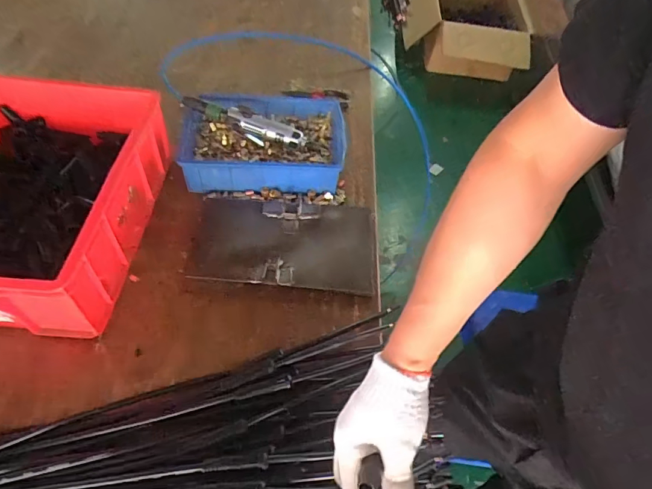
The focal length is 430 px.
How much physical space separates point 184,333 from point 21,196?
33.8cm

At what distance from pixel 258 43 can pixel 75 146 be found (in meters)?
0.470

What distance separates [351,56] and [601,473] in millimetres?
1032

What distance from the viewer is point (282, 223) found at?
2.484 ft

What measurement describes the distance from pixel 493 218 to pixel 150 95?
0.620 m

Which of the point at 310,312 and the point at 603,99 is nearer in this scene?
the point at 603,99

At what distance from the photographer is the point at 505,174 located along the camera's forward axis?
382 millimetres

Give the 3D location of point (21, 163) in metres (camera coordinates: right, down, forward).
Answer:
(-0.496, -0.132, 0.706)

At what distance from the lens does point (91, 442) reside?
20.21 inches

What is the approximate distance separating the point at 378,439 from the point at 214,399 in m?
0.237

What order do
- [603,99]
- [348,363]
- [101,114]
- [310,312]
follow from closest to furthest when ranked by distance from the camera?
[603,99] → [348,363] → [310,312] → [101,114]

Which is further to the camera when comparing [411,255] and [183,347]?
[411,255]

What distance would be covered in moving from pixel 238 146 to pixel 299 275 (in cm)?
31.9

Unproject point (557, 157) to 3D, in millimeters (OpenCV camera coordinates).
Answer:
(189, -71, 354)

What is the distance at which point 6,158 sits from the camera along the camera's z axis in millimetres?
694

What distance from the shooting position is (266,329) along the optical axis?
2.162 feet

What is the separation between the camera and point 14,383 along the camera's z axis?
1.880ft

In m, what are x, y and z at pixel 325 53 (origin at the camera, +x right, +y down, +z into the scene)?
(-0.001, -0.484, 1.095)

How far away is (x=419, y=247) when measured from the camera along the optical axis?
173.2 centimetres

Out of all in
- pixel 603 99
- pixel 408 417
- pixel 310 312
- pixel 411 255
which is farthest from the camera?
pixel 411 255

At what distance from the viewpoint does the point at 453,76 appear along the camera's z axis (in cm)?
227.2

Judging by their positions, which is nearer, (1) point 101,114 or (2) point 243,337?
(2) point 243,337

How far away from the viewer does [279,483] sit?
478 millimetres
